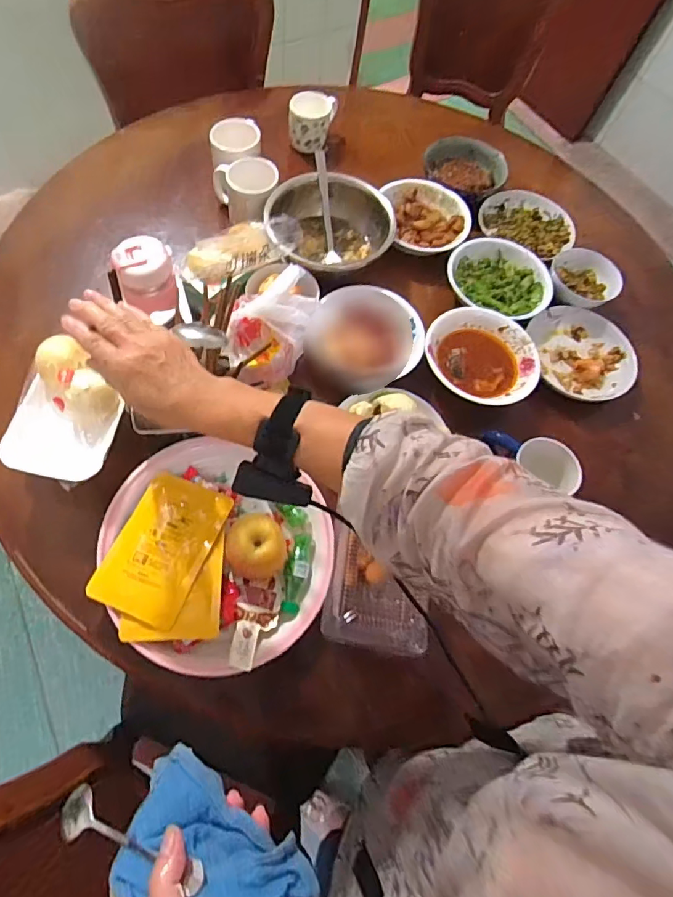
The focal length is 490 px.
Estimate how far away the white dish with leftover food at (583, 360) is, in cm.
84.0
